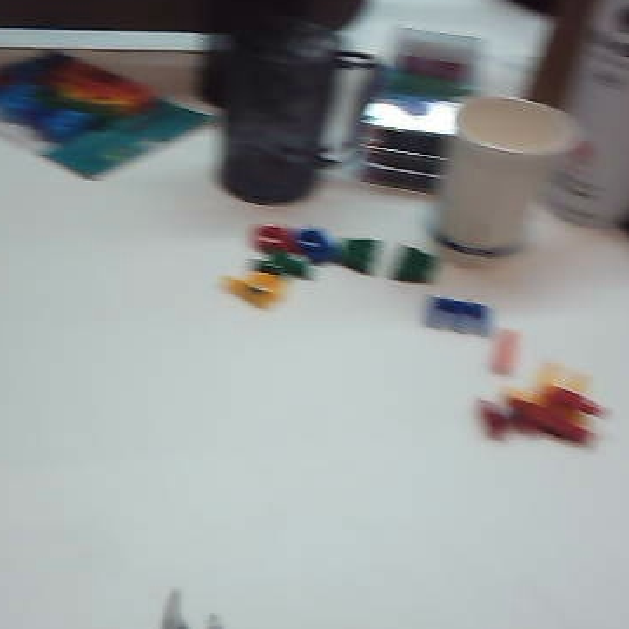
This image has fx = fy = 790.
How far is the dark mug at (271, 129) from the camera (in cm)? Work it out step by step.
True size ≈ 11.7 cm
Edges: (243, 197), (317, 24)
Apparent size = √((317 - 243)² + (197 - 24)²) = 188 px
Distance = focal length × true size / apparent size = 790 × 11.7 / 188 = 49.2 cm
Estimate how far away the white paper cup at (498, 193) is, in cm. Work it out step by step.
True size ≈ 9.7 cm
Edges: (480, 259), (524, 100)
Apparent size = √((524 - 480)² + (259 - 100)²) = 165 px
Distance = focal length × true size / apparent size = 790 × 9.7 / 165 = 46.4 cm
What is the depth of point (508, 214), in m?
0.456
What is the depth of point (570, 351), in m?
0.429
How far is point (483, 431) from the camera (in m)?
0.376
